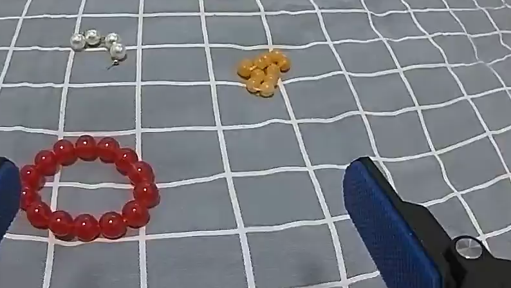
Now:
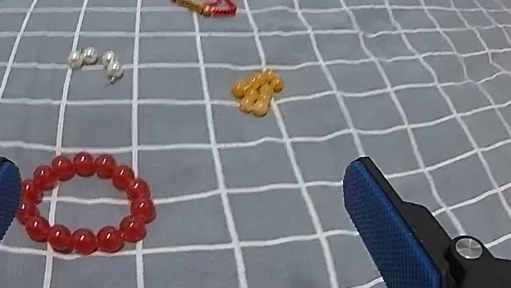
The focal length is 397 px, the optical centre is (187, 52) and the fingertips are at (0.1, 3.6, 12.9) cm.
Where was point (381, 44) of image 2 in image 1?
[390, 23]
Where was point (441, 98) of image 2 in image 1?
[451, 79]
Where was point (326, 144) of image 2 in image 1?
[334, 125]
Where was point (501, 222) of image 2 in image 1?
out of view
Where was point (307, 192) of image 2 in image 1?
[314, 176]
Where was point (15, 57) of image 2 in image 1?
[16, 41]
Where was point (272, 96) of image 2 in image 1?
[279, 77]
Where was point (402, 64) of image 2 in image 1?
[411, 44]
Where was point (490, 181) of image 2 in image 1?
[502, 165]
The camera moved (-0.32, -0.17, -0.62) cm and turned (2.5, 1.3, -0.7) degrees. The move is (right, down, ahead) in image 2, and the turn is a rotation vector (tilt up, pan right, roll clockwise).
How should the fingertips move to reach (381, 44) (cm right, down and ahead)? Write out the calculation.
Same point in image 1: (390, 23)
Lens distortion: too large to triangulate
Estimated depth ≈ 32.2 cm
Right of the camera ≈ 17.3 cm
Down from the camera ≈ -0.8 cm
From the fingertips = (right, down, depth) - fingertips = (17.3, -0.8, 32.2) - (0.1, 3.6, 12.9) = (17.2, -4.4, 19.3) cm
Between the fingers? no
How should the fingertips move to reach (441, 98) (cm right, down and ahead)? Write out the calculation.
Same point in image 1: (451, 79)
Lens distortion: too large to triangulate
Estimated depth ≈ 27.0 cm
Right of the camera ≈ 20.4 cm
Down from the camera ≈ 3.6 cm
From the fingertips = (right, down, depth) - fingertips = (20.4, 3.6, 27.0) - (0.1, 3.6, 12.9) = (20.3, 0.0, 14.1) cm
Between the fingers? no
